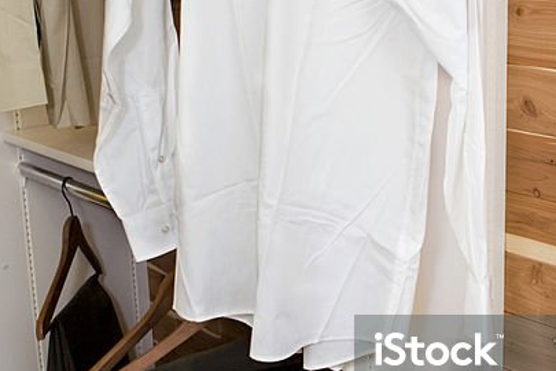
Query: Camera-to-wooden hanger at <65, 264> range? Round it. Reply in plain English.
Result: Looks like 2.0 m.
